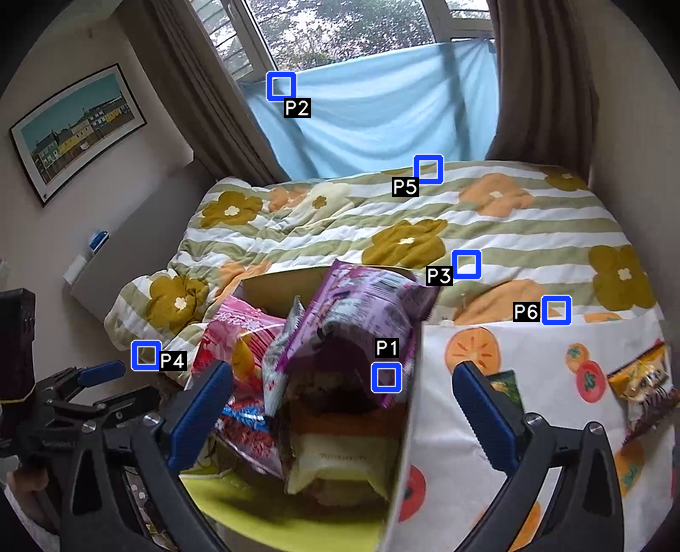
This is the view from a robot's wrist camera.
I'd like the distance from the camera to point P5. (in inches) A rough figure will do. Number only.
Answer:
36
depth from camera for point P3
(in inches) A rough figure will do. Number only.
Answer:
24
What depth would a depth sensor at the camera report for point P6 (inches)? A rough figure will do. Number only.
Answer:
18
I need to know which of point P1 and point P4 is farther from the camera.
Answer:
point P4
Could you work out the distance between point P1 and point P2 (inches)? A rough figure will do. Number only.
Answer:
57
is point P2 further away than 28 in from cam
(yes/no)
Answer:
yes
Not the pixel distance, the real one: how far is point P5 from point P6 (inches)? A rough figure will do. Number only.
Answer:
29
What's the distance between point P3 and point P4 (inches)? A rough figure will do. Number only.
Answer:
41
